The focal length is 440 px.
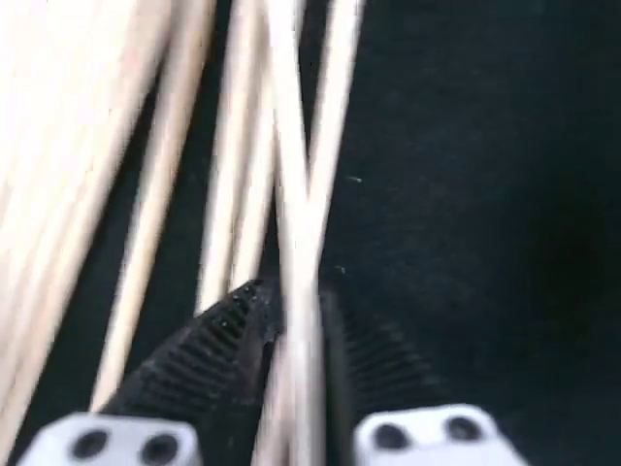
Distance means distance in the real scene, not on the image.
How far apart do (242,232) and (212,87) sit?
38mm

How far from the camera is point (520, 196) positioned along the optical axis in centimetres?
11.5

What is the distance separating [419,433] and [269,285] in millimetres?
55

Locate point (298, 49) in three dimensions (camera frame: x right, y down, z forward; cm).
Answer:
(-0.2, -4.4, 10.9)

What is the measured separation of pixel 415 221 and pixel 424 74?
0.037 metres

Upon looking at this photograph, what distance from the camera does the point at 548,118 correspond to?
0.365 feet

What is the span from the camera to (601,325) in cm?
12.3

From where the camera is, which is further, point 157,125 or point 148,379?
point 157,125

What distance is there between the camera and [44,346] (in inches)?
4.89

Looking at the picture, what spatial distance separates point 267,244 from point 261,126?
0.101ft

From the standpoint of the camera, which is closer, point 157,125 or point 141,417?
point 141,417

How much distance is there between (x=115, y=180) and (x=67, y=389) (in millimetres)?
63

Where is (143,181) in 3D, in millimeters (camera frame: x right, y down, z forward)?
(-42, -12, 115)

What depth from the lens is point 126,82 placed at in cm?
11.0

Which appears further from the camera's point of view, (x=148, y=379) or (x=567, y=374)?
(x=567, y=374)

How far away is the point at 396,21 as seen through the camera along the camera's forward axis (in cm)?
10.7

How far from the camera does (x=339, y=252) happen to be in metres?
0.118

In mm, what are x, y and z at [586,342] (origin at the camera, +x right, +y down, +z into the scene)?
(79, 32, 124)

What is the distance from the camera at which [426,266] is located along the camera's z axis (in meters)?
0.120

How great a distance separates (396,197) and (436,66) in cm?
3.4

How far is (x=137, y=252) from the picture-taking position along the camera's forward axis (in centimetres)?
11.9
